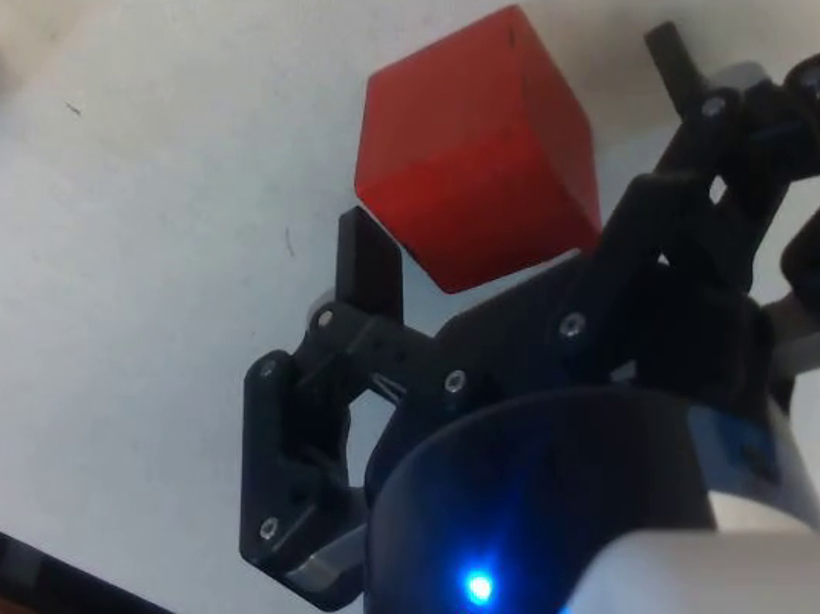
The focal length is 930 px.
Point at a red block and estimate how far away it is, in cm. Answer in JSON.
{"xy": [475, 155], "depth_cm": 22.6}
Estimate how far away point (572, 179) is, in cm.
23.9
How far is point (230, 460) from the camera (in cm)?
44.7
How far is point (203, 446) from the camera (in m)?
0.44
